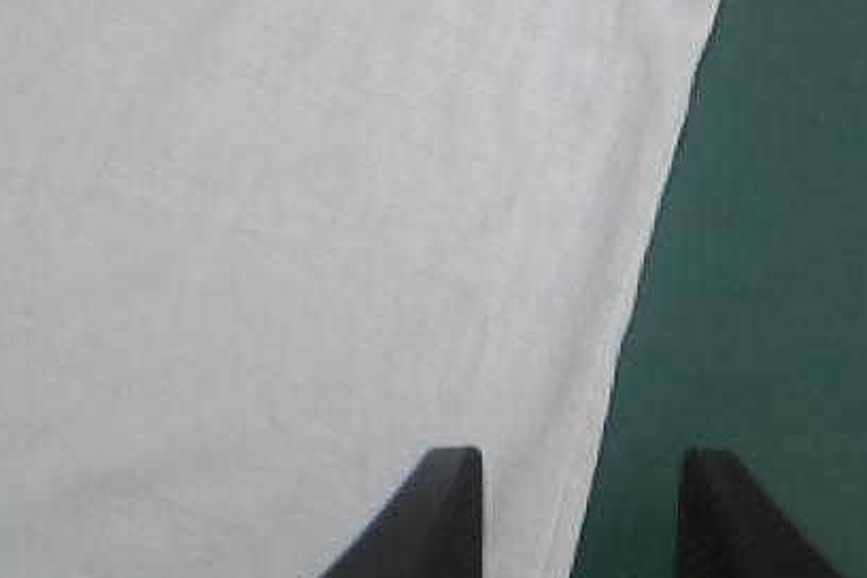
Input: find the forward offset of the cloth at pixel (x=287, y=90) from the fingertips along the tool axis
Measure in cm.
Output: Roughly 19.9cm.
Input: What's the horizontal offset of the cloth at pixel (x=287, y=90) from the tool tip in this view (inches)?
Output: 3.3in left.
